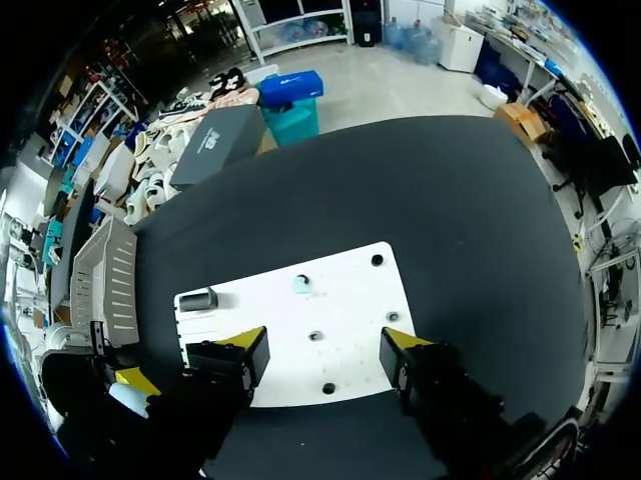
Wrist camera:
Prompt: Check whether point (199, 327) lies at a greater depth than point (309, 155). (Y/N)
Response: N

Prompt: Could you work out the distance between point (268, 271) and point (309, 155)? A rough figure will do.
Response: 7 inches

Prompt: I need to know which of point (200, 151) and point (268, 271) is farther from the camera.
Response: point (200, 151)

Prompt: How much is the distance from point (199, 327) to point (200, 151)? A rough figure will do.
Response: 21 inches

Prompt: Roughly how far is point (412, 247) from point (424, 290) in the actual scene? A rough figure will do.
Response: 2 inches

